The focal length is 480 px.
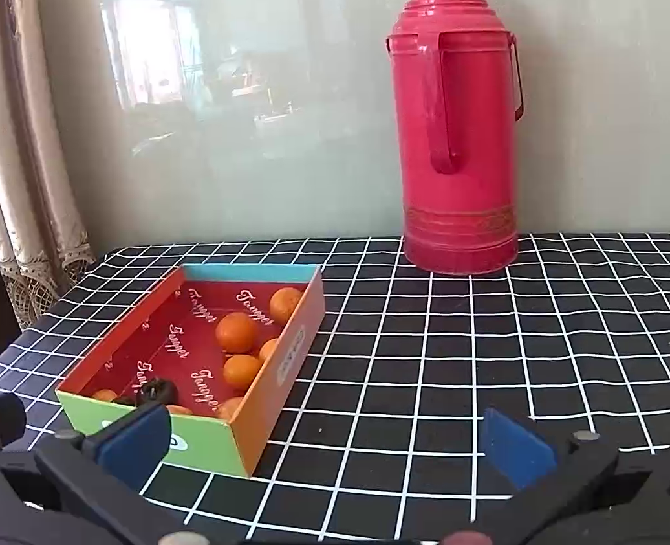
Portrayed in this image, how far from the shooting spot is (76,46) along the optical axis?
2.235ft

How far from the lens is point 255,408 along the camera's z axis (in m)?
0.321

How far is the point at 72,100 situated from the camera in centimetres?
72.5

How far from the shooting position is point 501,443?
0.112 m

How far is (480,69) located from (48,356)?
0.575 meters

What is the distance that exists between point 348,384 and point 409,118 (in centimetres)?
30.1

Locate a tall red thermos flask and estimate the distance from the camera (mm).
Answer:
[460,126], 483 mm

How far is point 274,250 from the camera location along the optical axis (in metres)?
0.688

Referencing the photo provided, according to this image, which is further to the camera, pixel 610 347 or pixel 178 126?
pixel 178 126

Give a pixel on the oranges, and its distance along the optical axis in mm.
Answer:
(237,333), 442 mm

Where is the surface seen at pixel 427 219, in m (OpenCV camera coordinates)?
(0.108, -0.062, 0.556)

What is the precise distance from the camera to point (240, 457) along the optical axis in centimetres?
30.0

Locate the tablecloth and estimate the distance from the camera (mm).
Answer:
(599,359), 379 mm

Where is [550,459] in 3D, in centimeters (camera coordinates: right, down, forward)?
(4.4, 3.7, 8.5)

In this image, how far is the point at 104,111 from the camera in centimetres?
72.2

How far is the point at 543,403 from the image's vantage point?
0.345 m

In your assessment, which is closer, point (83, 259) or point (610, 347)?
point (610, 347)

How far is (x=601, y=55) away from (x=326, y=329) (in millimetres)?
519

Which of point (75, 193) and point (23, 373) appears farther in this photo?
point (75, 193)

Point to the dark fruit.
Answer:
(156, 391)

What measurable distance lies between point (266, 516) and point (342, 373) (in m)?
0.161
